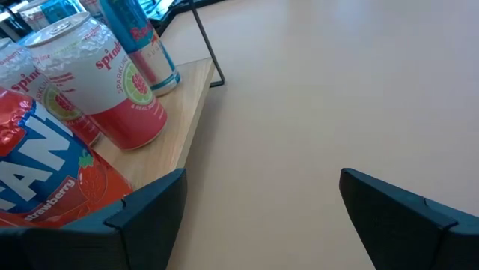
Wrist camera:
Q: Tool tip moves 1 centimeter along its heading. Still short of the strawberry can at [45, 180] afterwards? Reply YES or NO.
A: YES
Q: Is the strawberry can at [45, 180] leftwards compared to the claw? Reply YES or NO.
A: YES
